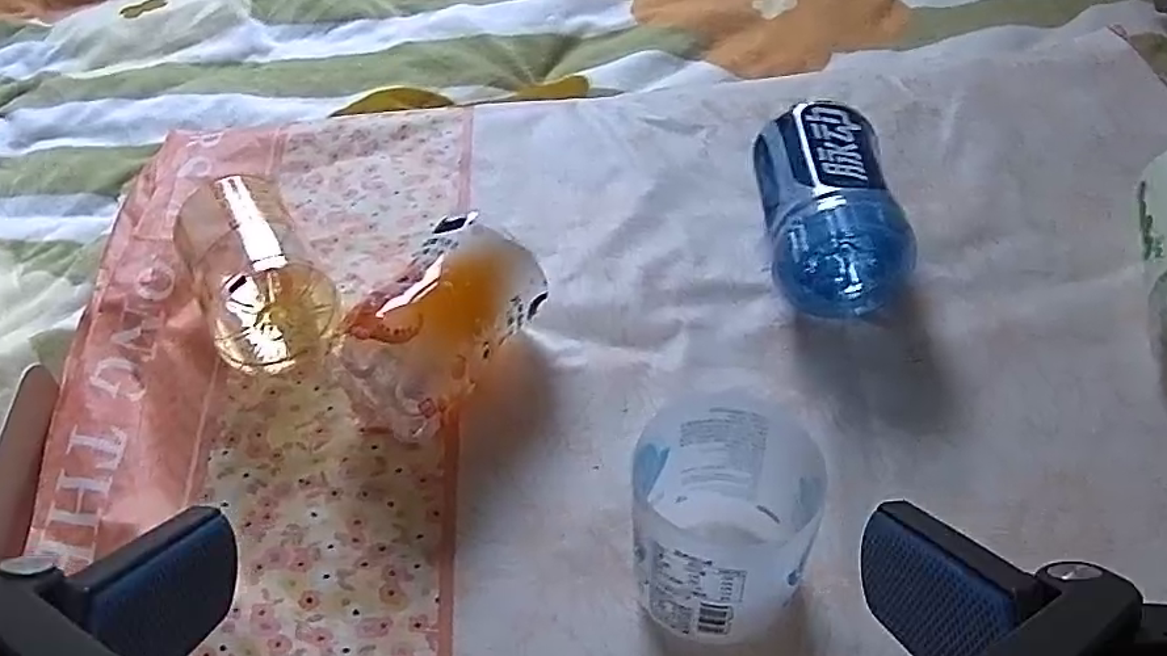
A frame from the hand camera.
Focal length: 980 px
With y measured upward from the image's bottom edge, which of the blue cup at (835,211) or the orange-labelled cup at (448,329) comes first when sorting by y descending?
the blue cup
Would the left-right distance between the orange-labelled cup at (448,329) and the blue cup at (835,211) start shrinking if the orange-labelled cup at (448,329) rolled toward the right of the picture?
yes
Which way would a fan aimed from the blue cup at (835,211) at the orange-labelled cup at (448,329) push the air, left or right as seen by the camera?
left
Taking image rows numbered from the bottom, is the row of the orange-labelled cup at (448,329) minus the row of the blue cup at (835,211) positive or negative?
negative
